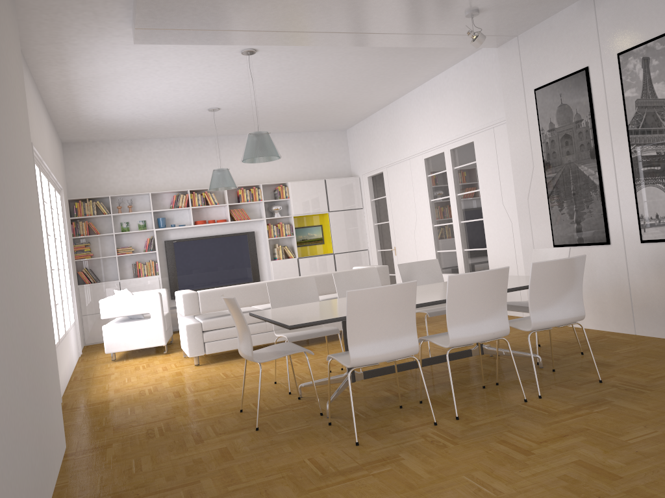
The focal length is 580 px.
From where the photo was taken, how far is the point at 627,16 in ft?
17.1

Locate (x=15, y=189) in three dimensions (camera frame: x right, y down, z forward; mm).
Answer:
(-1752, -262, 3186)

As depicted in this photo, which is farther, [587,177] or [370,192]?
[370,192]

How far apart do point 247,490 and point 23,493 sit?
3.42 ft

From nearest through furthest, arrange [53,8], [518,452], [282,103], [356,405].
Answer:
[518,452] → [356,405] → [53,8] → [282,103]

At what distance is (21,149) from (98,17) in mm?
2178

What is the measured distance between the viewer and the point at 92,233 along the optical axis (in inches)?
394

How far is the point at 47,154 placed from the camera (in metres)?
7.20

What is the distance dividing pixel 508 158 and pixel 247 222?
541 cm

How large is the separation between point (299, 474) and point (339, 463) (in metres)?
0.24

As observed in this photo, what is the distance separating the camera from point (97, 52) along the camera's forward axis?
238 inches

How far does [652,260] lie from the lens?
5.26 m

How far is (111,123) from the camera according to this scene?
9059mm

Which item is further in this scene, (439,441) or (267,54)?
(267,54)

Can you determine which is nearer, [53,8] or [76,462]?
[76,462]

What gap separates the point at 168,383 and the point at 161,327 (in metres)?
1.95

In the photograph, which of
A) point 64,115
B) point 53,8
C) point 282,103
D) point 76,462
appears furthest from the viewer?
point 282,103

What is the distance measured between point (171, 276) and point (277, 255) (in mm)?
1962

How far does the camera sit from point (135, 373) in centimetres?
658

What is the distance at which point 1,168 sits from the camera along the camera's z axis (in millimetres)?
2823

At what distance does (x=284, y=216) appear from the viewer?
11243 millimetres

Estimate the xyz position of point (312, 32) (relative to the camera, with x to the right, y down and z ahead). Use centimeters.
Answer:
(-20, -203, 573)

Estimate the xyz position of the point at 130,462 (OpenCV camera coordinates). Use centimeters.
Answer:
(-127, 142, 362)
